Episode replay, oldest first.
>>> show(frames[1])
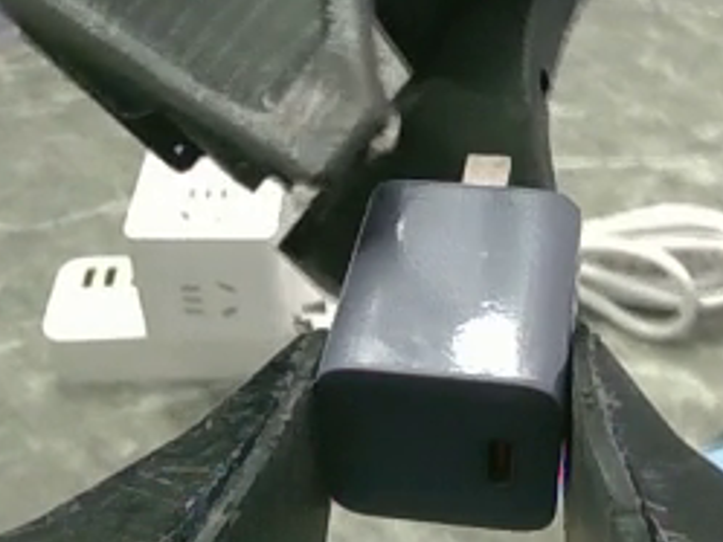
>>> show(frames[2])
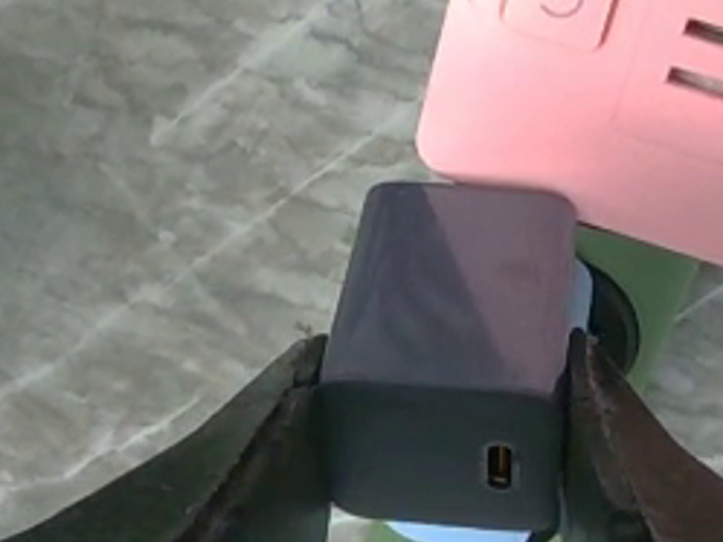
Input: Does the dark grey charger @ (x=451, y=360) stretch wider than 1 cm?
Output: Yep.
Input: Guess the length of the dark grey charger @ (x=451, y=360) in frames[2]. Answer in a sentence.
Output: The estimated length of the dark grey charger @ (x=451, y=360) in frames[2] is 4.4 cm.
